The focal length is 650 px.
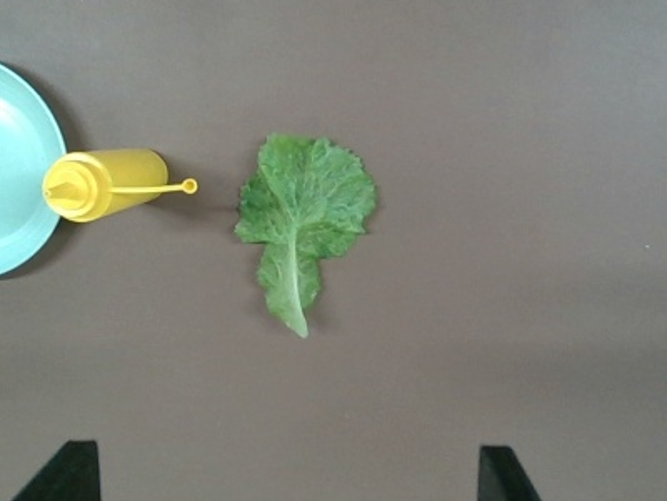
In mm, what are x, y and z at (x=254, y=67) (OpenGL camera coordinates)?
(-69, 159, -557)

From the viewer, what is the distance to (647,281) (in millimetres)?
581

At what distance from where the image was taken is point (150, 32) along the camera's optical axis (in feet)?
1.819

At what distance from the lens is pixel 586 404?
1.983 feet

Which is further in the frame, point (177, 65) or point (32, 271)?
point (32, 271)

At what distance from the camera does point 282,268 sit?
56.9cm

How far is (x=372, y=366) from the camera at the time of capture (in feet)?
1.982

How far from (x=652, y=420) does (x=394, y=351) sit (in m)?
0.252

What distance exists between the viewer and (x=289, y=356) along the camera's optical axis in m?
0.605

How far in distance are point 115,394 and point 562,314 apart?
1.391 feet

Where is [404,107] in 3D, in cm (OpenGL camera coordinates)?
(6.2, 12.5, -55.9)

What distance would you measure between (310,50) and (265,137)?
0.278ft

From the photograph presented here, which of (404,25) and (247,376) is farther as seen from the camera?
(247,376)

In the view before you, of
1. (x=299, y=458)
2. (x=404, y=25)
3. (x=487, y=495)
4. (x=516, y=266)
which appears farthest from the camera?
(x=299, y=458)

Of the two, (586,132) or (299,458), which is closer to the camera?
(586,132)

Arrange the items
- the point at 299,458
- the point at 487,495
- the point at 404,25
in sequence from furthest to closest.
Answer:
the point at 299,458 > the point at 404,25 > the point at 487,495

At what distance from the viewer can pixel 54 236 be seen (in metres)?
0.591

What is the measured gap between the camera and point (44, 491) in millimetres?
127

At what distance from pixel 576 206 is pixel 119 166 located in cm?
38.6

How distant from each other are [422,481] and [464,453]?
0.049 metres

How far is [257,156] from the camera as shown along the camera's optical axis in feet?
1.877

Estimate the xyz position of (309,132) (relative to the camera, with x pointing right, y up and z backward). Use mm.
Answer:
(-21, 104, -566)

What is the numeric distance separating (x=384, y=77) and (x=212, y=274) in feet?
0.769
